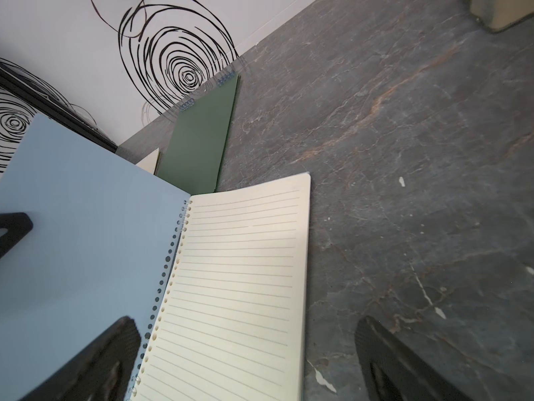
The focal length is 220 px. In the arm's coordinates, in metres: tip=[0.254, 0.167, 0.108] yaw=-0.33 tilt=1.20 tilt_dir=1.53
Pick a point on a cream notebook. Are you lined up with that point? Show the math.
Cream notebook: pixel (225, 348)
Going straight down, the gripper lands at: (327, 350)
Error right in the picture: about -0.095 m
Error up in the picture: about 0.005 m
Picture right, in the arm's axes = (cos(yaw), sin(yaw)) = (cos(-0.33), sin(-0.33)) = (0.946, -0.324)
Picture up, in the arm's axes = (-sin(yaw), cos(yaw)) = (0.324, 0.946)
Move = error right * picture right + error up * picture up = -0.095 * (0.946, -0.324) + 0.005 * (0.324, 0.946) = (-0.088, 0.036) m
New position = tip + move = (0.254, 0.167) + (-0.088, 0.036) = (0.166, 0.203) m
Distance to move = sqrt((-0.088)^2 + 0.036^2) = 0.095 m
Lined up (within 0.02 m)? 0.095 >= 0.02, so no
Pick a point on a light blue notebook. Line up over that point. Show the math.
Light blue notebook: pixel (83, 273)
Going straight down, the gripper lands at: (327, 350)
Error right in the picture: about -0.200 m
Error up in the picture: about 0.060 m
Picture right, in the arm's axes = (cos(yaw), sin(yaw)) = (cos(-0.33), sin(-0.33)) = (0.946, -0.324)
Picture up, in the arm's axes = (-sin(yaw), cos(yaw)) = (0.324, 0.946)
Move = error right * picture right + error up * picture up = -0.200 * (0.946, -0.324) + 0.060 * (0.324, 0.946) = (-0.170, 0.122) m
New position = tip + move = (0.254, 0.167) + (-0.170, 0.122) = (0.084, 0.289) m
Distance to move = sqrt((-0.170)^2 + 0.122^2) = 0.209 m
Lined up to begin with (within 0.02 m)? 0.209 >= 0.02, so no
